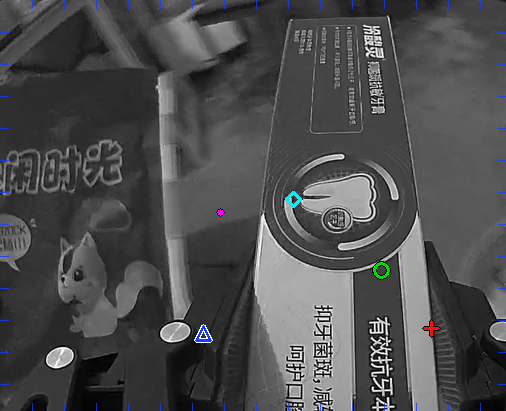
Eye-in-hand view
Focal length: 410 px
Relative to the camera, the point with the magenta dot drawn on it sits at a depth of 118.2 centimeters.
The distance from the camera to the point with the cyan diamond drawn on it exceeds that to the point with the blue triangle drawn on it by 2.7 centimeters.
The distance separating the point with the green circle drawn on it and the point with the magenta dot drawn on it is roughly 109.3 centimeters.
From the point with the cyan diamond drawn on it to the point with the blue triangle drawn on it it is 4.6 centimeters.
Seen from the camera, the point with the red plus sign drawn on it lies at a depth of 8.5 centimeters.
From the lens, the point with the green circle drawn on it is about 9.6 centimeters away.
